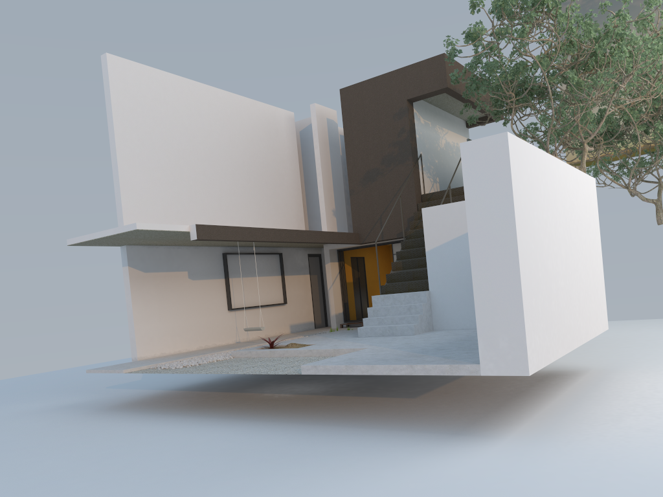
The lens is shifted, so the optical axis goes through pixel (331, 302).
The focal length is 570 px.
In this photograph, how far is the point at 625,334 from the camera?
13223 mm

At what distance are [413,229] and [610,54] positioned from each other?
485cm

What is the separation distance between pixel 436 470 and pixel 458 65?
1056cm

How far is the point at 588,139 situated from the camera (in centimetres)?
1080

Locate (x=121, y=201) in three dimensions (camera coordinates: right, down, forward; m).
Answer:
(-3.95, -1.90, 10.74)

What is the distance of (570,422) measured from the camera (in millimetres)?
6112

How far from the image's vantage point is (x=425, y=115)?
13556 mm

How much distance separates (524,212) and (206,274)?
8054 millimetres

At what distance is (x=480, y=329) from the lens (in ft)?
18.9

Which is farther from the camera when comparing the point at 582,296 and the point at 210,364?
the point at 210,364

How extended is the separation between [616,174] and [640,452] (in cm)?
1378

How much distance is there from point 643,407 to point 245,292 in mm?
8851

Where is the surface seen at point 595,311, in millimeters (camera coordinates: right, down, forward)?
(3818, 131, 8252)

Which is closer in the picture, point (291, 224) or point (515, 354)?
point (515, 354)

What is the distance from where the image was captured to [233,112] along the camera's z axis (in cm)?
1334

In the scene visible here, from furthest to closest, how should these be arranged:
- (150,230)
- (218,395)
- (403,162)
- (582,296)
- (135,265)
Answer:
(403,162)
(135,265)
(218,395)
(150,230)
(582,296)

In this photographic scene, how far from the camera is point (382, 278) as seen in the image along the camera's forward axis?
16.8 m

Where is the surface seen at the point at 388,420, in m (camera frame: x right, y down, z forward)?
(0.70, 1.44, 7.00)

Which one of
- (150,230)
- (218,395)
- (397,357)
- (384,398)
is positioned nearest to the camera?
(397,357)

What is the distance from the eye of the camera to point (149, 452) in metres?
6.54

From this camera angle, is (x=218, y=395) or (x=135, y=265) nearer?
(x=218, y=395)

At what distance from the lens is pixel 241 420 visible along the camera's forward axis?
7.79 metres

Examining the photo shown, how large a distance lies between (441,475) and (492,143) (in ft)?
10.4
